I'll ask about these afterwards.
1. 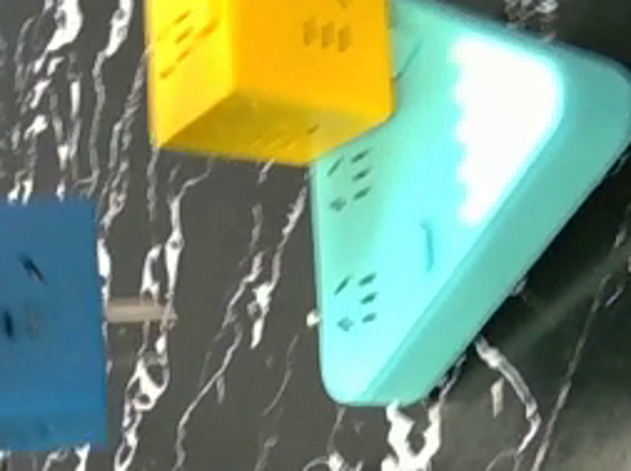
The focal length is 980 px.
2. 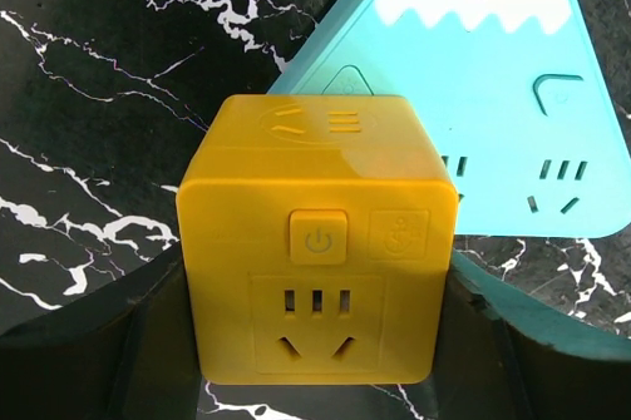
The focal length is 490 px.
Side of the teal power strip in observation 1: right.
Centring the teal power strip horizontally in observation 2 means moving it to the left.
